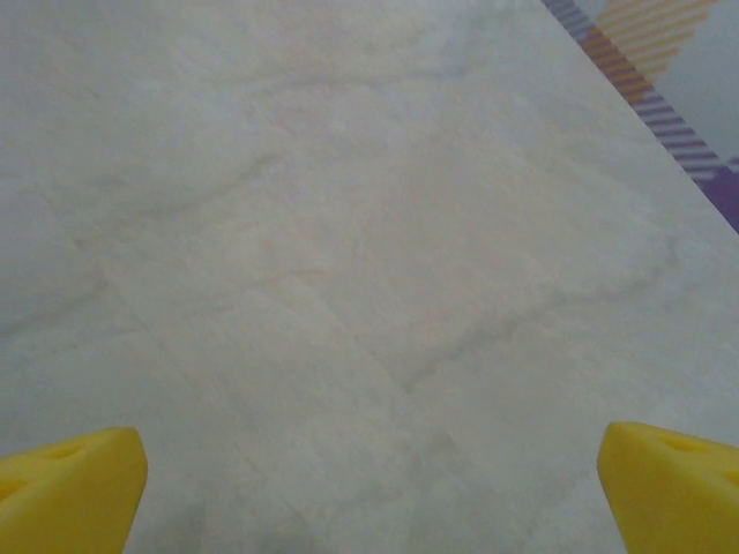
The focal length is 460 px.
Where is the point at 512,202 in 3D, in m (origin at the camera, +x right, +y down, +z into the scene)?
(0.075, -0.039, 0.229)

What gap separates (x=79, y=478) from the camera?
0.245 ft

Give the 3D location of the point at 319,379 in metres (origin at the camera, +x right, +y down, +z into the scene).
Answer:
(-0.016, 0.036, 0.163)

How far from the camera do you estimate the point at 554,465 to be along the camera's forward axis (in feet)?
0.52

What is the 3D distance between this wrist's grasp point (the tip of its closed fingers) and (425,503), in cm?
6.7

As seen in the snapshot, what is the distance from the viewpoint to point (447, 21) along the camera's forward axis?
322 mm

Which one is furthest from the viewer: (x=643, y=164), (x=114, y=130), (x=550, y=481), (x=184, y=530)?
(x=643, y=164)

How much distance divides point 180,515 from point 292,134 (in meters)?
0.17

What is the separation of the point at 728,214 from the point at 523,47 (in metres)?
0.18

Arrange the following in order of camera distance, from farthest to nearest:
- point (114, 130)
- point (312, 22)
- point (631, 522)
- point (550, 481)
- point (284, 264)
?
point (312, 22), point (114, 130), point (284, 264), point (550, 481), point (631, 522)

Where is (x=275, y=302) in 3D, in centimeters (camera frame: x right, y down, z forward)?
(-3.4, 0.9, 17.6)

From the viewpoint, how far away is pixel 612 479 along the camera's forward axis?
0.297 feet

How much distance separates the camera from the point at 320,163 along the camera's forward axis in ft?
0.73

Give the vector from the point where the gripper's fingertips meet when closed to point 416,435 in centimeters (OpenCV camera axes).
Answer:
(1.7, 1.9, 6.4)

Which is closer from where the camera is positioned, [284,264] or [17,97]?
[284,264]

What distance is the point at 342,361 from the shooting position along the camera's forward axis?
168mm

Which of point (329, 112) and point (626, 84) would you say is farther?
point (626, 84)

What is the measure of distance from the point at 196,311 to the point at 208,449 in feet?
0.17

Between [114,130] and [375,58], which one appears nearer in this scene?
[114,130]

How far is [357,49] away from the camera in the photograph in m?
0.28

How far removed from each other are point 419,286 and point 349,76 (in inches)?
5.76

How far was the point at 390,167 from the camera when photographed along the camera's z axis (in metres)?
0.23

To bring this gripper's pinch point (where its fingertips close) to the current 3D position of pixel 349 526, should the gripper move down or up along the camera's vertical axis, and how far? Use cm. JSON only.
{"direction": "down", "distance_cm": 4.1}

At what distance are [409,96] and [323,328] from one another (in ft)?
0.53

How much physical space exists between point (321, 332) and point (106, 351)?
7.5cm

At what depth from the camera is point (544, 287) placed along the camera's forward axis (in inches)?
7.97

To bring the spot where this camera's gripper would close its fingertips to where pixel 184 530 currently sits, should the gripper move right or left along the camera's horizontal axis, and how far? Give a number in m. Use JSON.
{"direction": "left", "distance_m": 0.054}
